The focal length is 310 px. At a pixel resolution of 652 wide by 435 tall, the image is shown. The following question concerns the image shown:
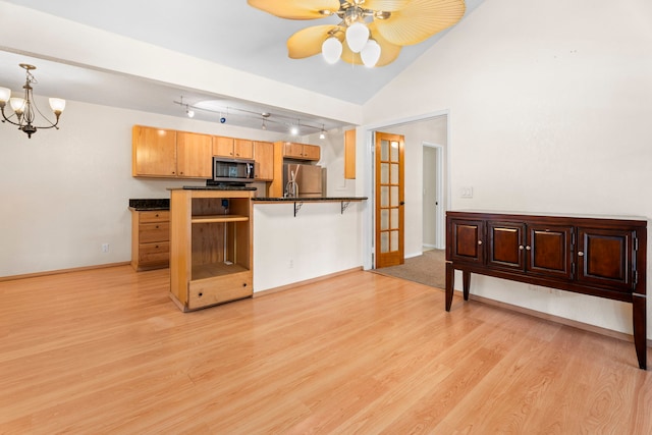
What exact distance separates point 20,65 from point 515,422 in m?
5.07

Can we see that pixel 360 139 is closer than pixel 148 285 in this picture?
No

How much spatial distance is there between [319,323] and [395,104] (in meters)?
2.89

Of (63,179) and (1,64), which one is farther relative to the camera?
(63,179)

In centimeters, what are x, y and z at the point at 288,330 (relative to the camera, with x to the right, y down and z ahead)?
(-31, 93, 252)

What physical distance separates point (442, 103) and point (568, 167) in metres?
1.42

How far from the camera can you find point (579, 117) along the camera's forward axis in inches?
101

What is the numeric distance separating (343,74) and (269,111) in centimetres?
155

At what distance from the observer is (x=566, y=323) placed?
267 cm

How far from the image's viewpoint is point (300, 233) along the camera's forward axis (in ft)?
12.3

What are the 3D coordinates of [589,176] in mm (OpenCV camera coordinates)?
(2176, -337, 2537)

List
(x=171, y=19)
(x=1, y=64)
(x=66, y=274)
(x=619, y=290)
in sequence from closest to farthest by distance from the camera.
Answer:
(x=619, y=290) < (x=171, y=19) < (x=1, y=64) < (x=66, y=274)

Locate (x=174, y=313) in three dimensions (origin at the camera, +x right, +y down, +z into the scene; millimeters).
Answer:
(-1414, 895, 2869)

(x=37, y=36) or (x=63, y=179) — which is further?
(x=63, y=179)

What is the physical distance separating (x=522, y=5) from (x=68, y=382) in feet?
15.0

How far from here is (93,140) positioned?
14.7 ft

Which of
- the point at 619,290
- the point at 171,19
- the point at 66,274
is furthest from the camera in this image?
the point at 66,274

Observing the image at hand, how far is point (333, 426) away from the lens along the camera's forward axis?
4.86 feet

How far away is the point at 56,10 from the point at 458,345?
12.8 ft

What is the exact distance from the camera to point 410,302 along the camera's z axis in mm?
3193

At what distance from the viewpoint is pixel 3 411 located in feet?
5.15

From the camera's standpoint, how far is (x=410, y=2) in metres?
1.71

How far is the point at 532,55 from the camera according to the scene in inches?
110
